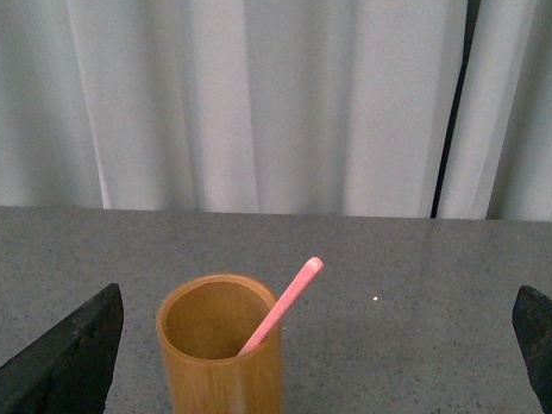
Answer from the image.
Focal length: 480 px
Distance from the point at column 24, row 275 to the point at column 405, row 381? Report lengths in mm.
approximately 432 millimeters
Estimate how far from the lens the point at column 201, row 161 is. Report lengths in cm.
approximately 64.3 centimeters
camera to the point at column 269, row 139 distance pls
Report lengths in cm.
approximately 60.1 centimeters
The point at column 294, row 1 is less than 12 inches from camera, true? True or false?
false
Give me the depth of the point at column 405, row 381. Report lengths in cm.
approximately 42.3 centimeters
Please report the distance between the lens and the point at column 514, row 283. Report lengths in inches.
approximately 21.1 inches
